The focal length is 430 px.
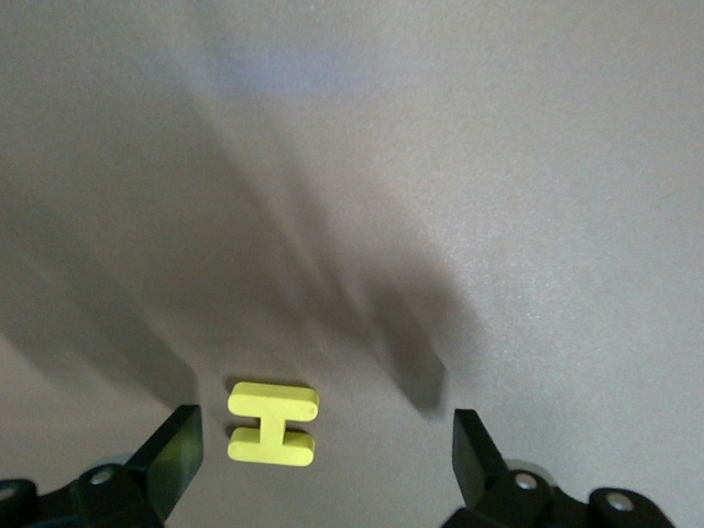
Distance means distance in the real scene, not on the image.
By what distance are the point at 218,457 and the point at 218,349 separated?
0.047 m

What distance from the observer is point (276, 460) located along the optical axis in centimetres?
15.3

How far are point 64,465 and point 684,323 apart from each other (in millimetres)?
235

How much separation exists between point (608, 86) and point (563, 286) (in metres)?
0.062

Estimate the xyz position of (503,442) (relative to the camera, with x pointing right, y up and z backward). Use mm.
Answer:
(56, -66, -161)

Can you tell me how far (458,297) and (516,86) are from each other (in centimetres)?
6.7

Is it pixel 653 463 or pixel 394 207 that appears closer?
pixel 394 207

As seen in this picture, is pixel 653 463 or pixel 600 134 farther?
pixel 653 463

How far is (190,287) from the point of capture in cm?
14.1

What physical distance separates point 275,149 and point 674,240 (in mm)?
131

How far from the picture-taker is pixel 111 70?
120mm

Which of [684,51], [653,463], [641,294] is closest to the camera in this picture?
[684,51]

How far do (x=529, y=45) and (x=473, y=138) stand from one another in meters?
0.029

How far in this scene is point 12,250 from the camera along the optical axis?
13.6cm

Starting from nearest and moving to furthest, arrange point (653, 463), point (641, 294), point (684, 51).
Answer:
point (684, 51), point (641, 294), point (653, 463)

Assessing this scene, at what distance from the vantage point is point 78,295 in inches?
5.57

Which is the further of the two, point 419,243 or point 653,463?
point 653,463

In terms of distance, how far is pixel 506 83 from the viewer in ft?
0.401

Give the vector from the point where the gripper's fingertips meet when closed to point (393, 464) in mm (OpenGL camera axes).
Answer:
(25, -14, 0)

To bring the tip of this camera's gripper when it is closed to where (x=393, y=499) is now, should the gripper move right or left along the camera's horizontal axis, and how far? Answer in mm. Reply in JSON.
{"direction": "right", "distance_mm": 26}

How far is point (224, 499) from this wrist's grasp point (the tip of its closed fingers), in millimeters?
52

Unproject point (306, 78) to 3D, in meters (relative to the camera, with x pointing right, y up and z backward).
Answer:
(-0.014, 0.054, -0.121)

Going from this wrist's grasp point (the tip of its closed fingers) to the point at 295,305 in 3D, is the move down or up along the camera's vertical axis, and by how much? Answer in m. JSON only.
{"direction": "up", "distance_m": 0.050}

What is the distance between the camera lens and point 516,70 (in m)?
0.121

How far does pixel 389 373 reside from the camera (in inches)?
5.97

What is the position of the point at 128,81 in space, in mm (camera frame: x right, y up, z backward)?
(-65, 53, -121)

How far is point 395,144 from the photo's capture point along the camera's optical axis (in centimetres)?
12.7
